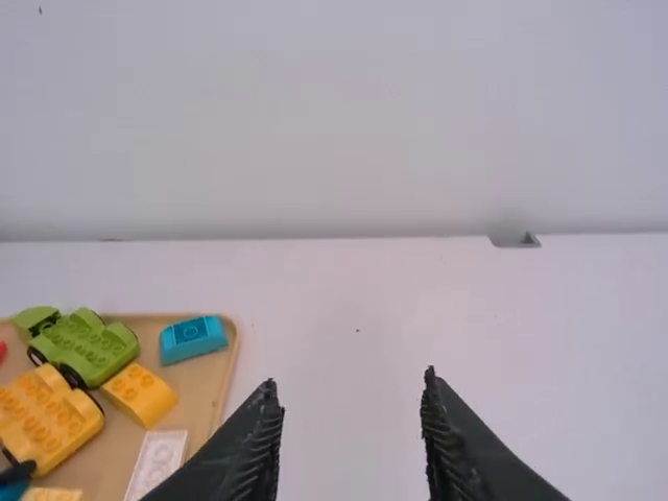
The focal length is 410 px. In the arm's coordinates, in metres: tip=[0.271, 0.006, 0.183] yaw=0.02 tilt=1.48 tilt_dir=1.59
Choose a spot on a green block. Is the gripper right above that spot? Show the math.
Green block: pixel (86, 347)
Where the gripper would land: below the image
Error right in the image ≈ -0.240 m
Error up in the image ≈ 0.214 m
Image right, in the arm's axes = (cos(yaw), sin(yaw)) = (cos(0.02), sin(0.02)) = (1.000, 0.020)
Image up, in the arm's axes = (-sin(yaw), cos(yaw)) = (-0.020, 1.000)
Move = error right × image right + error up × image up = -0.240 × (1.000, 0.020) + 0.214 × (-0.020, 1.000) = (-0.244, 0.209) m
Target = tip + move = (0.271, 0.006) + (-0.244, 0.209) = (0.027, 0.215) m
Length of the move = √((-0.244)² + 0.209²) = 0.321 m
Lined up (within 0.02 m)? 0.321 ≥ 0.02, so no
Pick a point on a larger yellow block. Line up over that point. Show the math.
Larger yellow block: pixel (46, 420)
Where the gripper would land: below the image
Error right in the image ≈ -0.230 m
Error up in the image ≈ 0.138 m
Image right, in the arm's axes = (cos(yaw), sin(yaw)) = (cos(0.02), sin(0.02)) = (1.000, 0.020)
Image up, in the arm's axes = (-sin(yaw), cos(yaw)) = (-0.020, 1.000)
Move = error right × image right + error up × image up = -0.230 × (1.000, 0.020) + 0.138 × (-0.020, 1.000) = (-0.233, 0.133) m
Target = tip + move = (0.271, 0.006) + (-0.233, 0.133) = (0.038, 0.139) m
Length of the move = √((-0.233)² + 0.133²) = 0.268 m
Lined up before moving (within 0.02 m)? 0.268 ≥ 0.02, so no
